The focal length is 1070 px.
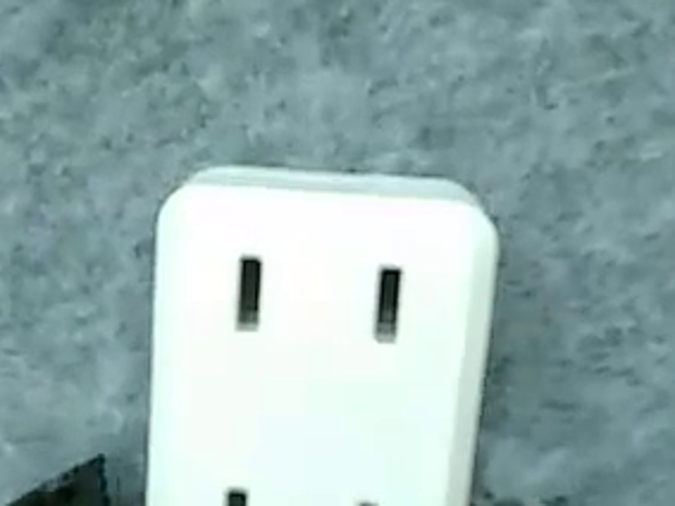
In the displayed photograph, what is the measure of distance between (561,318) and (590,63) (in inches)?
1.01

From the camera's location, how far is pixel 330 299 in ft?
0.328

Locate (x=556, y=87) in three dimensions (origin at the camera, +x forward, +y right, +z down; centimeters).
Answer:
(11.1, 2.1, -1.6)

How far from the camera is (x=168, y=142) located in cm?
10.9

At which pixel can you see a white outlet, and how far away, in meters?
[318, 366], 0.101 meters

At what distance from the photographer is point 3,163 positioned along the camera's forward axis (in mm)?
108

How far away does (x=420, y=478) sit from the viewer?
0.103 meters

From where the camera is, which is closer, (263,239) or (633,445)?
(263,239)

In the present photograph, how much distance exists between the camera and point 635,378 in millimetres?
119

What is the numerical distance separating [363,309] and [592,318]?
29 millimetres

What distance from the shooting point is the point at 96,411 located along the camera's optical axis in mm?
115

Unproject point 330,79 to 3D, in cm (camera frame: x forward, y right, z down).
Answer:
(10.9, -0.1, -1.7)

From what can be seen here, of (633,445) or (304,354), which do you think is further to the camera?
(633,445)

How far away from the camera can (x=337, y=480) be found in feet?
0.338

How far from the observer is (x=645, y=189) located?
114mm

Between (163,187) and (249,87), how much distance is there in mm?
13
